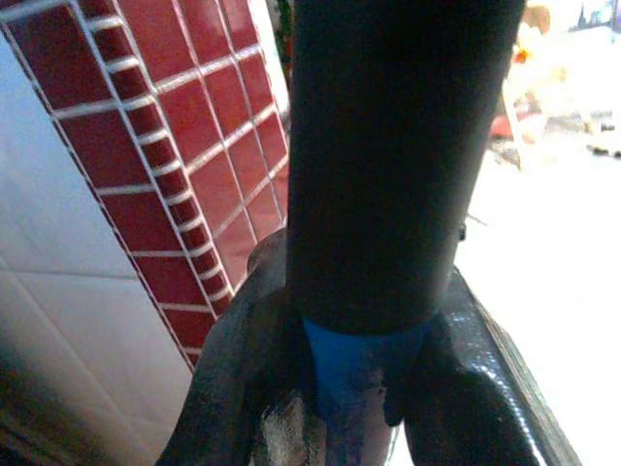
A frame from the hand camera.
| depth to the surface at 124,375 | 17 inches. |
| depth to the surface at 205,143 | 10 inches. |
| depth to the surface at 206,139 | 10 inches. |
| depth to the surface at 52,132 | 10 inches. |
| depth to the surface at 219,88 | 10 inches. |
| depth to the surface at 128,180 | 9 inches. |
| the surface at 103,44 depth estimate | 7 inches. |
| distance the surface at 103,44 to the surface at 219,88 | 3 inches. |
